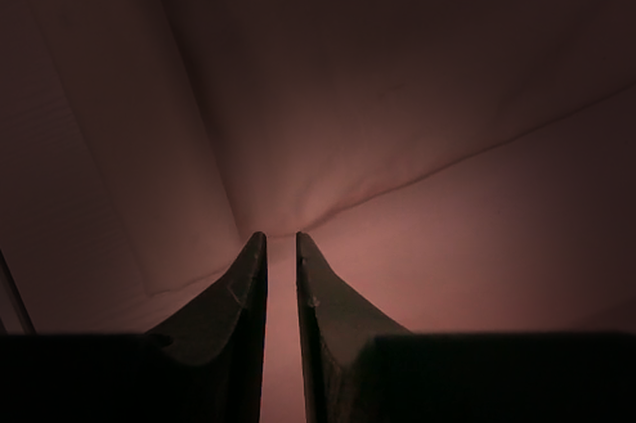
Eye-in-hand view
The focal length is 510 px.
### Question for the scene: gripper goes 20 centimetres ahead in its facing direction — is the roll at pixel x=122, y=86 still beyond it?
No.

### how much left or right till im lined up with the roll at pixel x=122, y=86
7.4 centimetres left.

